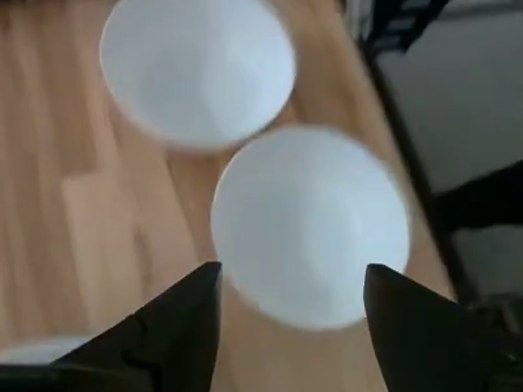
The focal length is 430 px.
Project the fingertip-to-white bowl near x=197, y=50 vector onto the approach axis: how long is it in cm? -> ~30.9 centimeters
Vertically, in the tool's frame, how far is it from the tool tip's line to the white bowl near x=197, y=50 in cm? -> up: 6.1 centimeters
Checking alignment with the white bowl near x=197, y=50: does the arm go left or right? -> left
